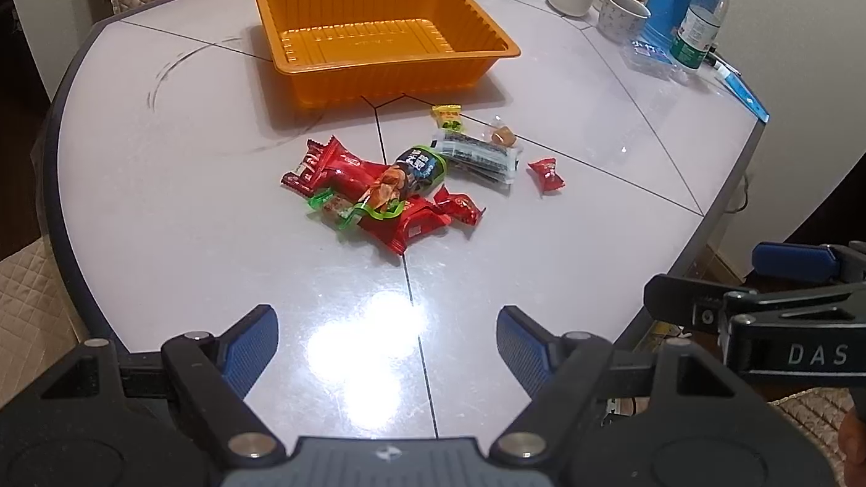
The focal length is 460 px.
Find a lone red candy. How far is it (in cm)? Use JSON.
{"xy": [545, 174], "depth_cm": 45.2}
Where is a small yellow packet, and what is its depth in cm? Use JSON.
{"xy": [447, 114], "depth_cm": 49.3}
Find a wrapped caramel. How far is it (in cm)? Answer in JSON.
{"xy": [501, 135], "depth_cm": 48.3}
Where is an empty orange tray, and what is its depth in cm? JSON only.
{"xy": [289, 13], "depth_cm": 56.6}
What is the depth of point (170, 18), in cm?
58.5
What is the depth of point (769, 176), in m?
1.070
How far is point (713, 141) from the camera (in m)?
0.577
